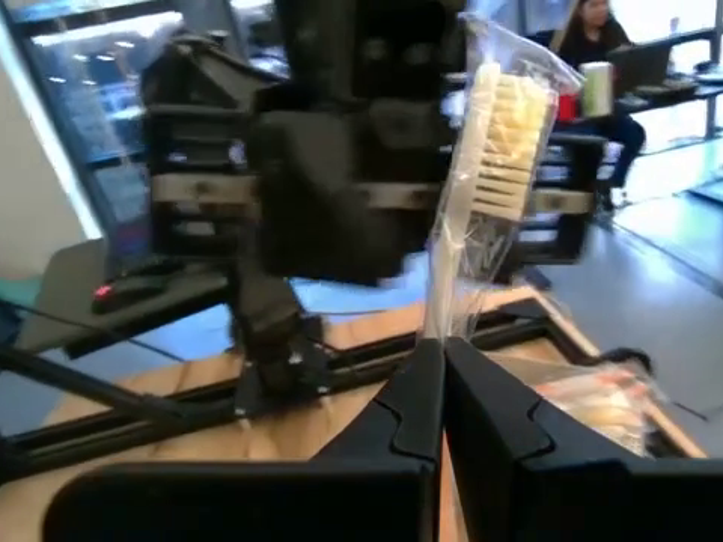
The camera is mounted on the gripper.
Q1. Please compute the straight-line distance between point (657, 348) and point (532, 109). In m, please.
A1. 2.09m

Q2. what depth is point (3, 60) at
In m, please.
A2. 2.98m

Q3. Is point (657, 348) in front of point (627, 238), as seen from the camera? (Y/N)
A3. Y

Q4. Can you tell me whether point (532, 109) or point (277, 422) is closer to the camera?
A4. point (532, 109)

Q5. Could you work out the distance between point (277, 422) and point (550, 348) in m?
A5. 0.37m

Q6. Which one's further back, point (14, 207) or point (550, 348)?
A6. point (14, 207)

Q7. Please determine how far apart point (627, 238) and point (3, 60) are. In m, please.
A7. 3.76m

